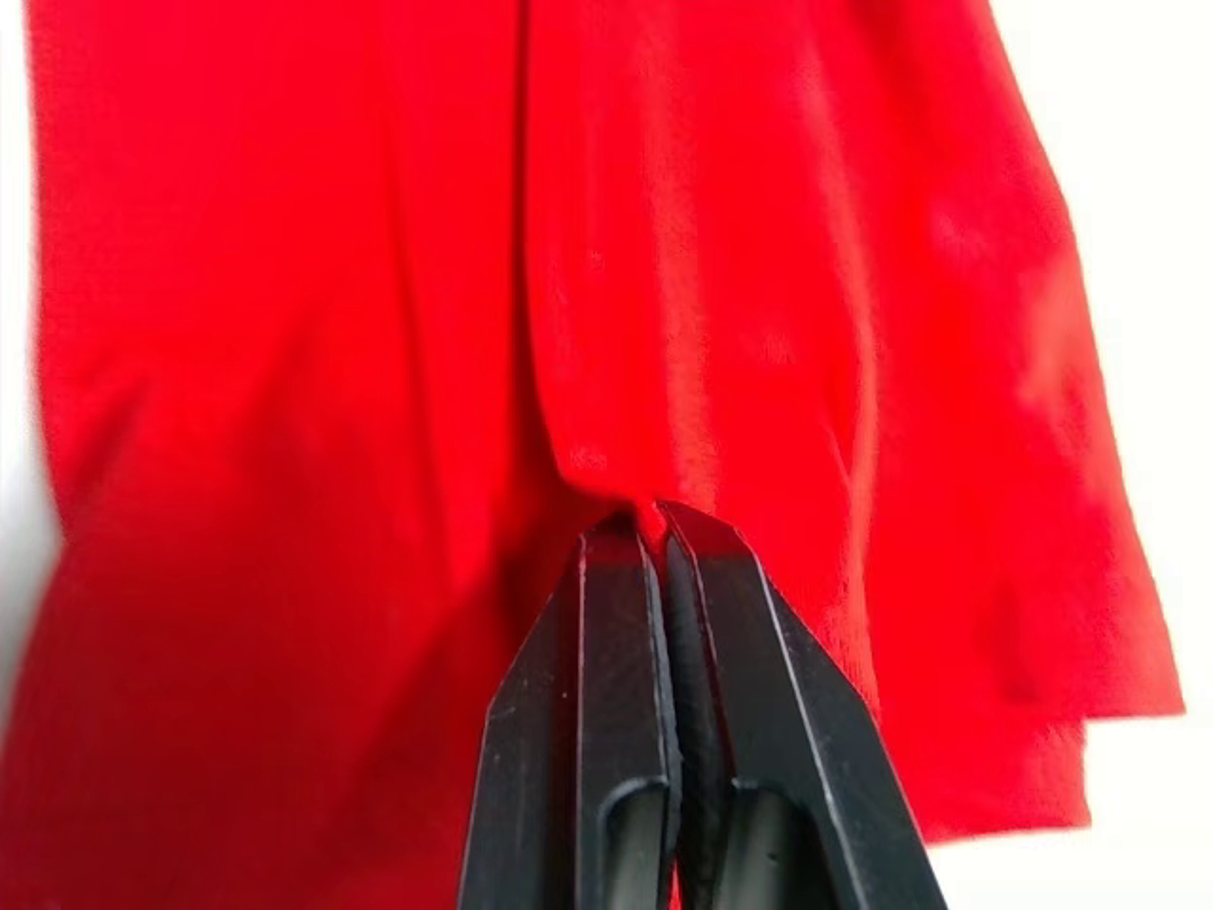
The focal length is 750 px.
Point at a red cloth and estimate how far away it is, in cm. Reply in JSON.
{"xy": [419, 285], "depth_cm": 10.1}
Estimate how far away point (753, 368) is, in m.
0.108
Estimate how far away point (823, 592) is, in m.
0.102
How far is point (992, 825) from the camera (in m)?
0.102
